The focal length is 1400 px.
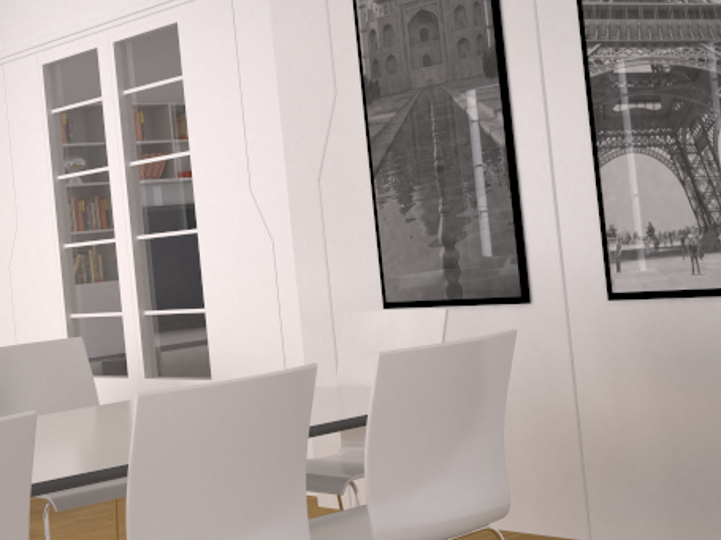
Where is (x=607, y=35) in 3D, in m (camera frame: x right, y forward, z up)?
(0.86, 4.99, 0.82)

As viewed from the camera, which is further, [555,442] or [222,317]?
[222,317]

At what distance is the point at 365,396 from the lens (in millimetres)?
4152

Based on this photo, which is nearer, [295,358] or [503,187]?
[503,187]

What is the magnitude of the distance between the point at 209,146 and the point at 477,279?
6.54 ft

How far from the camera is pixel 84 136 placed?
25.9ft

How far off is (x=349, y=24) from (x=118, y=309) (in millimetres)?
2590

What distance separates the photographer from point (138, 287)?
24.9ft

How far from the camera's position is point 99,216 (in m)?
7.85

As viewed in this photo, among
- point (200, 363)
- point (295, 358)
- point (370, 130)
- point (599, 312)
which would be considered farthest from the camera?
point (200, 363)

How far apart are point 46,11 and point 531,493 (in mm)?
4243

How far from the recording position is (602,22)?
197 inches

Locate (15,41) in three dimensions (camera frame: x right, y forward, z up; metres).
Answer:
(-2.08, 8.29, 1.38)

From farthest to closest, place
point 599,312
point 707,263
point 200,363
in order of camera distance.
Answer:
point 200,363 > point 599,312 > point 707,263

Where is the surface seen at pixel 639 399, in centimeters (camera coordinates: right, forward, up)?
(97, 506, -45)

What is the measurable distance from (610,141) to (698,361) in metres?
0.81

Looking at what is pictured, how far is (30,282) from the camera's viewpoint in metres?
8.38

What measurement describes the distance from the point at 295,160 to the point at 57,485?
3.36 m

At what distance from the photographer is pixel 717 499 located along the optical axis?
4878mm

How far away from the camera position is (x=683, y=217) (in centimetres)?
484

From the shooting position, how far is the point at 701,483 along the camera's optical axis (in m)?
4.92

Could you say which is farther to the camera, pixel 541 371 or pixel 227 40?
pixel 227 40

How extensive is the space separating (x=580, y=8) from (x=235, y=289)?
8.35 feet
